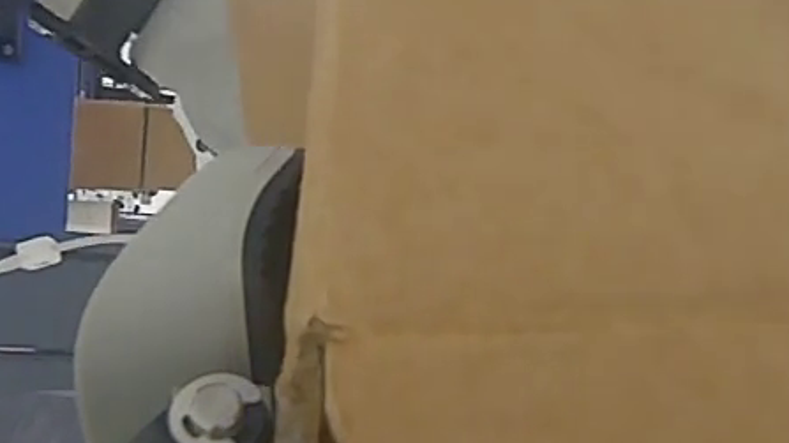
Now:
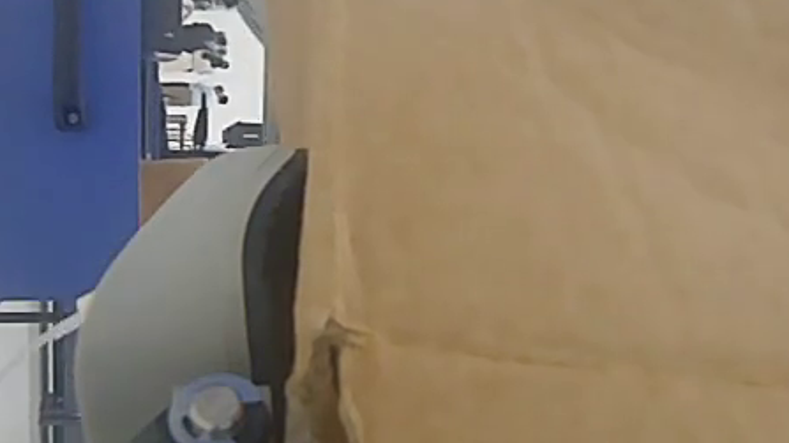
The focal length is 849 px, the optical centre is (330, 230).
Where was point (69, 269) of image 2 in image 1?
out of view
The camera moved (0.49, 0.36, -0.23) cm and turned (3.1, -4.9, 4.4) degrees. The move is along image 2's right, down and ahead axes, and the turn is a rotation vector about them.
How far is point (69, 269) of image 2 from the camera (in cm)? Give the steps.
Match in image 1: out of view, so can't triangulate
Estimated depth ≈ 65.0 cm
